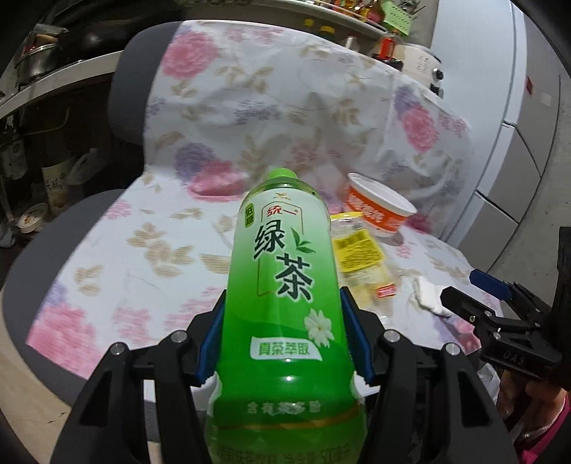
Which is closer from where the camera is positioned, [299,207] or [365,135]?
[299,207]

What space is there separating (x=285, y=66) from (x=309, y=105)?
86 mm

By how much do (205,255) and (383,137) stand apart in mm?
390

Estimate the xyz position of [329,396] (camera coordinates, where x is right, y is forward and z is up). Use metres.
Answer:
(0.015, 0.061, -0.053)

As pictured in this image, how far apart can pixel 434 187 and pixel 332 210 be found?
0.285 m

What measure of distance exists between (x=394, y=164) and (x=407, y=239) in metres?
0.163

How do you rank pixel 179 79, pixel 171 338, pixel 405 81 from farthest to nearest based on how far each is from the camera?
pixel 405 81, pixel 179 79, pixel 171 338

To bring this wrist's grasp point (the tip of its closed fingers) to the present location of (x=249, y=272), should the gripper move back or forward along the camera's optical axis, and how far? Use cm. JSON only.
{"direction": "back", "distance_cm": 3.5}

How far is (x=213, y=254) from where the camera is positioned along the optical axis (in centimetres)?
24.8

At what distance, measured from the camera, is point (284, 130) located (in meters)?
0.339

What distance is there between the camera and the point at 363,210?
0.351 meters

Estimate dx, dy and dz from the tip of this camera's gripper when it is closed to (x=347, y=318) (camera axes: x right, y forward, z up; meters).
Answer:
(0.029, -0.037, 0.000)

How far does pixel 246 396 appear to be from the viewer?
0.060 m

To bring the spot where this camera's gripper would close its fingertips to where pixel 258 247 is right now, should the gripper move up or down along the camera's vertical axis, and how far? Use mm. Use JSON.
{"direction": "up", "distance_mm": 32}

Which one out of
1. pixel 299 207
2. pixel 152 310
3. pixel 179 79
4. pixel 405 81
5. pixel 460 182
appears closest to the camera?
pixel 299 207

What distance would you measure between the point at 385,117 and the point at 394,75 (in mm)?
119

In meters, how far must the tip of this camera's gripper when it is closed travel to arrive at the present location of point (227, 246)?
0.154

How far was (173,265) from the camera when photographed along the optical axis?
0.714 feet

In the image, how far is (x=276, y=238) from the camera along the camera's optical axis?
10.4cm

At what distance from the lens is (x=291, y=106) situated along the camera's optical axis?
31.9 centimetres

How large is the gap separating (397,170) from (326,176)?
164mm

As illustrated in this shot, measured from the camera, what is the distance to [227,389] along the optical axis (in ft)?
0.215

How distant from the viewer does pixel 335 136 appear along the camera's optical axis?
1.191 ft

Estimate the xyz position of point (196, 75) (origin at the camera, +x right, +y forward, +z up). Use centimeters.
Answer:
(-15.1, 27.4, 28.2)

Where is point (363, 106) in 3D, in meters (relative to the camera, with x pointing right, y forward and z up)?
(0.149, 0.341, 0.254)

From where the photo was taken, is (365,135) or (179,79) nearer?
(179,79)

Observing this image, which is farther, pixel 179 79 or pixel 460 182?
pixel 460 182
